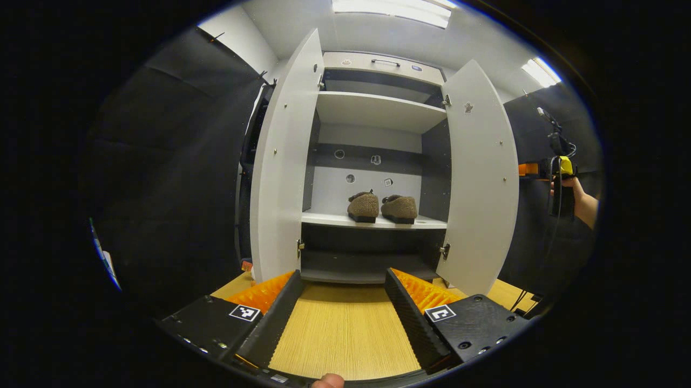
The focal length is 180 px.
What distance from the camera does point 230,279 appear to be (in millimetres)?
820

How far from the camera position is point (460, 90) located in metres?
0.377

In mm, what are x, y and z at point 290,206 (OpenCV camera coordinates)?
(-126, 26, 393)

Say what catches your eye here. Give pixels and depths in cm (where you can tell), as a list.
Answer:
- tabletop [343, 334]
- shoe cabinet [378, 110]: 57.4 cm

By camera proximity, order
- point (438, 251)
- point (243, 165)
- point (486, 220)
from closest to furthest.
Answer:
point (486, 220)
point (438, 251)
point (243, 165)

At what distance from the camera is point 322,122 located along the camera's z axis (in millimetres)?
716

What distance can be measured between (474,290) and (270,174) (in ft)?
1.966

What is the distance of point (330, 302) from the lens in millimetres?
480

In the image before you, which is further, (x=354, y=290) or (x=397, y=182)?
(x=397, y=182)

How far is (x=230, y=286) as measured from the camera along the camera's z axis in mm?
464

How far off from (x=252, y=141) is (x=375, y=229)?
983mm

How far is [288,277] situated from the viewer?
0.134 metres

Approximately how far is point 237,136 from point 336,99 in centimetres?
76.0

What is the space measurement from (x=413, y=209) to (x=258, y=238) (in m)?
0.428

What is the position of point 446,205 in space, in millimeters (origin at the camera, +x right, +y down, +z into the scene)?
(360, 34, 533)

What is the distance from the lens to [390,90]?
1.992ft

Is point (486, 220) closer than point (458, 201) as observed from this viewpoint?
Yes

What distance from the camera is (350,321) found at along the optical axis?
14.93 inches
